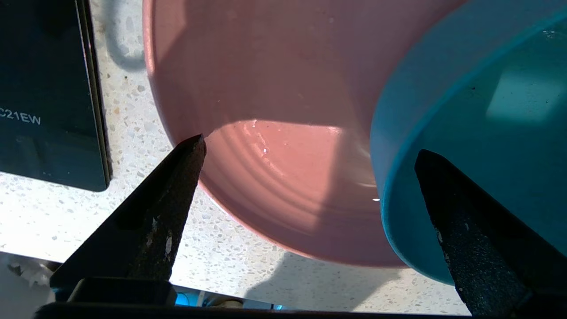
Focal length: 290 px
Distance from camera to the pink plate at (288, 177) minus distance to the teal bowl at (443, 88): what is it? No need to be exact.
by 73 mm
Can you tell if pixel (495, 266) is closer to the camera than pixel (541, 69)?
yes
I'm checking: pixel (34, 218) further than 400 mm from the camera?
no
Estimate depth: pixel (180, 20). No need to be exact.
Close to 92 mm.
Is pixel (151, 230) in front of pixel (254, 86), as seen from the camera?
yes
